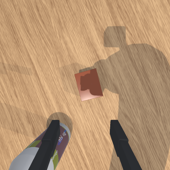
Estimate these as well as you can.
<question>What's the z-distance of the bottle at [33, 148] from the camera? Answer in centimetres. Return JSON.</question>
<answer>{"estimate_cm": 17.1}</answer>
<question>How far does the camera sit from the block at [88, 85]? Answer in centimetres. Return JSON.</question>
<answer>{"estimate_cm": 21.9}</answer>
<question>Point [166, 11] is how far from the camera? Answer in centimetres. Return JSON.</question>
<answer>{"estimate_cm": 23.5}</answer>
